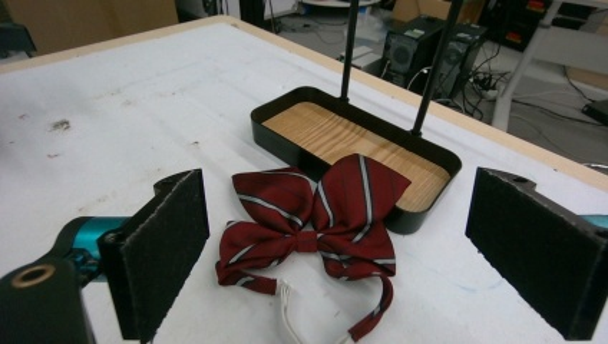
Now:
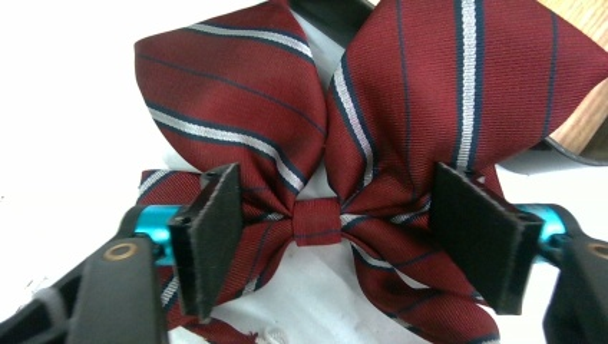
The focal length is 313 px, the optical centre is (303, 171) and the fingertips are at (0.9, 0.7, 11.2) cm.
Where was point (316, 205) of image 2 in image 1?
[307, 231]
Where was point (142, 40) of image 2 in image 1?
[238, 174]
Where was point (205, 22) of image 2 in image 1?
[265, 170]
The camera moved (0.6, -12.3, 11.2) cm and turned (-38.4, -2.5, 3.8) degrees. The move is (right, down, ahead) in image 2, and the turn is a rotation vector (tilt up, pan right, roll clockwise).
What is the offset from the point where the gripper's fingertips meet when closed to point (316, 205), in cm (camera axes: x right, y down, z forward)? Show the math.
Match in image 1: (307, 231)
Lens distortion: small
Corrected for the turn = (307, 231) rotated by (38.4, 2.5, -3.8) degrees = (319, 7)
Parallax in y = 7 − 205 = -198 px
Pixels from centre = 7 − 171 = -164 px
Depth = (focal length × move down − pixels from centre × move ahead) ÷ parallax = (313 × (-12.3) − (-164) × 11.2) ÷ (-198) = (-3849.9 − (-1836.8)) ÷ (-198) = -2013.1 ÷ (-198) = 10.2 cm
Right of the camera = (x − centre x) × depth ÷ focal length = (316 − 303) × 10.2 ÷ 313 = 0.4 cm
Down from the camera = (y − centre y) × depth ÷ focal length = (205 − 171) × 10.2 ÷ 313 = 1.1 cm
Offset = (right, down, depth) − fingertips = (0.4, 1.1, 10.2) − (0.9, 0.7, 11.2) = (-0.5, 0.4, -1.0) cm
If I closed now, would that point be between the fingertips? yes
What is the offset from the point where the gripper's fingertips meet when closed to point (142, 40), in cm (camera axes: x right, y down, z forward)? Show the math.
Match in image 1: (238, 174)
Lens distortion: small
Corrected for the turn = (238, 174) rotated by (38.4, 2.5, -3.8) degrees = (230, -65)
Parallax in y = -65 − 40 = -105 px
Pixels from centre = -65 − 171 = -236 px
Depth = (focal length × move down − pixels from centre × move ahead) ÷ parallax = (313 × (-12.3) − (-236) × 11.2) ÷ (-105) = (-3849.9 − (-2643.2)) ÷ (-105) = -1206.7 ÷ (-105) = 11.5 cm
Right of the camera = (x − centre x) × depth ÷ focal length = (142 − 303) × 11.5 ÷ 313 = -5.9 cm
Down from the camera = (y − centre y) × depth ÷ focal length = (40 − 171) × 11.5 ÷ 313 = -4.8 cm
Offset = (right, down, depth) − fingertips = (-5.9, -4.8, 11.5) − (0.9, 0.7, 11.2) = (-6.8, -5.5, 0.3) cm
If I closed now, would that point be between the fingertips? no
